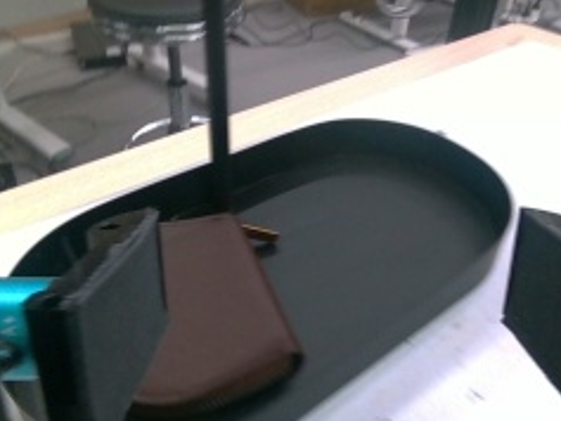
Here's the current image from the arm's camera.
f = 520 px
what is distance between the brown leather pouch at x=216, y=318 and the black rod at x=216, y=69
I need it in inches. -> 5.0 in
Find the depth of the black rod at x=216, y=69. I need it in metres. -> 0.269 m
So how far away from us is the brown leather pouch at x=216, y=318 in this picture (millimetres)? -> 229 mm
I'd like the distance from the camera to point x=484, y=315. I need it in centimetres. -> 27.0 cm
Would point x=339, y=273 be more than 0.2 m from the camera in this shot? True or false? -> True
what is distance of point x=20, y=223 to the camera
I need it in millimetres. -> 324 mm
